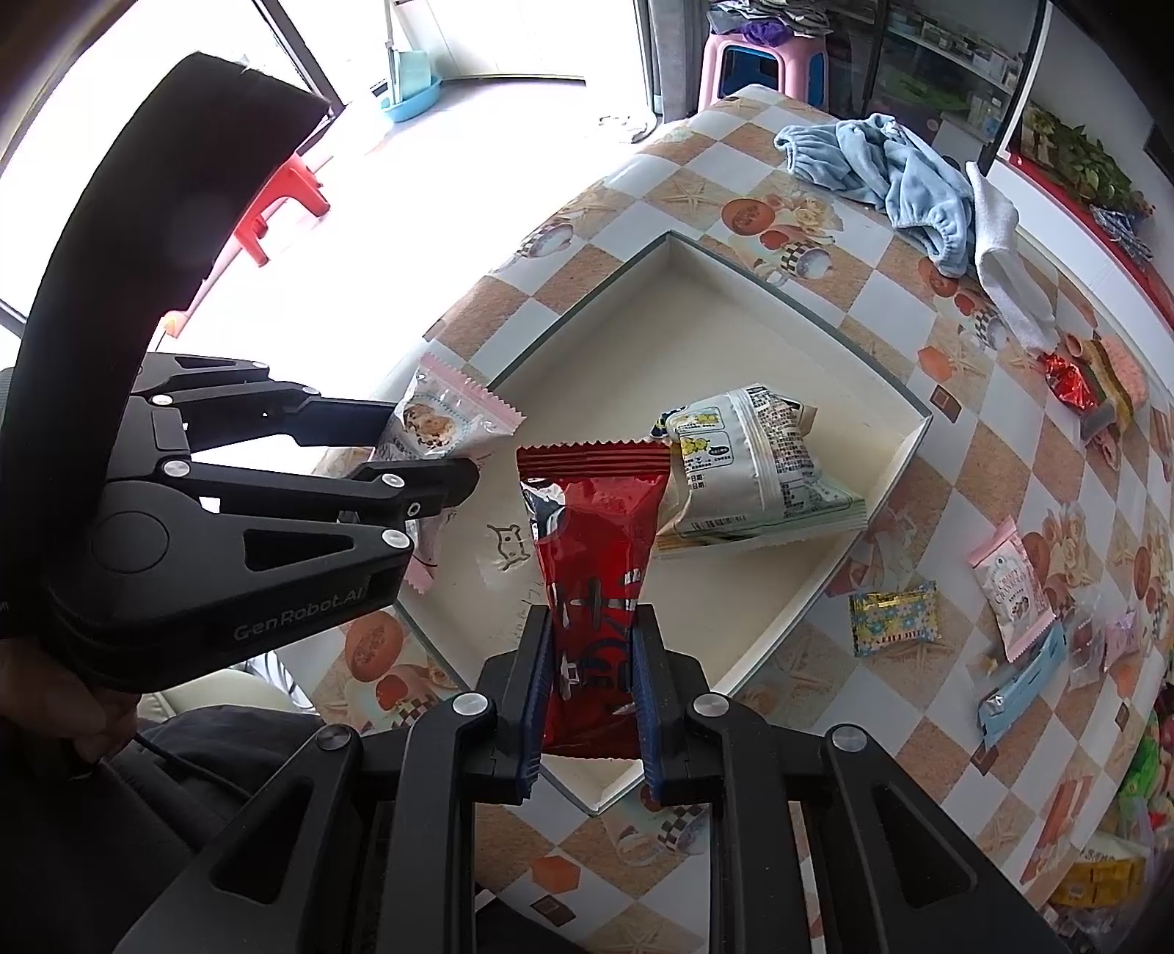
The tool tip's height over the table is 114 mm.
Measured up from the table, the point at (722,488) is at 57 mm.
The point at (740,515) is 52 mm above the table.
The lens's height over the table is 247 mm.
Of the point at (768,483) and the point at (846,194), the point at (768,483) is higher.
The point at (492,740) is 169 mm above the table.
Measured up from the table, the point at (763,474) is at 62 mm.
